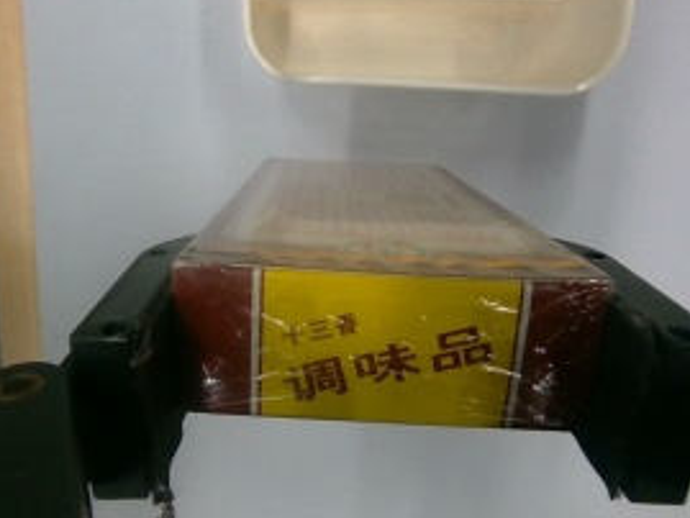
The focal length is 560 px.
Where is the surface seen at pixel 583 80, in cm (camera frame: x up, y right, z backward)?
(6.7, 8.9, -21.3)

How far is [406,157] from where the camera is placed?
0.306 meters

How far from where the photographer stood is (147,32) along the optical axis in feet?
0.907

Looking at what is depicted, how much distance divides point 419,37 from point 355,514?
29.1 cm

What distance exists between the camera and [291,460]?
0.348 meters

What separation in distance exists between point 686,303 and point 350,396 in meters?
0.340

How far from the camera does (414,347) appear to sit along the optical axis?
7.1 cm

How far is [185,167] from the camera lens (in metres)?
0.296

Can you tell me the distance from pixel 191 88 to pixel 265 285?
246mm

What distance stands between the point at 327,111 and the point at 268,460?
0.214 metres

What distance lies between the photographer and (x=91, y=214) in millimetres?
297

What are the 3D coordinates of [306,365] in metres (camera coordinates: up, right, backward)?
(-0.014, -0.005, -0.071)

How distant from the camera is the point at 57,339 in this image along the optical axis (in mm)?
313

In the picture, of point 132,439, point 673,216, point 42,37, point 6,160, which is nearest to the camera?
point 132,439

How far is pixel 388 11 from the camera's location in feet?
0.932

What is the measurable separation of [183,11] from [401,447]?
280mm

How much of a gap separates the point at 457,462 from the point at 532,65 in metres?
0.240

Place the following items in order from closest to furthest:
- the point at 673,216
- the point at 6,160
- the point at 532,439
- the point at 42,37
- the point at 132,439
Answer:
the point at 132,439
the point at 42,37
the point at 6,160
the point at 673,216
the point at 532,439

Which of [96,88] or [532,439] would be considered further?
[532,439]

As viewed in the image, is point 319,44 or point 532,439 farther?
point 532,439

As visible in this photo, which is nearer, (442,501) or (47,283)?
(47,283)

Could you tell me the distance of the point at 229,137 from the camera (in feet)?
0.964

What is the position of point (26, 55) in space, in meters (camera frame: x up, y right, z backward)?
(0.105, -0.163, -0.273)
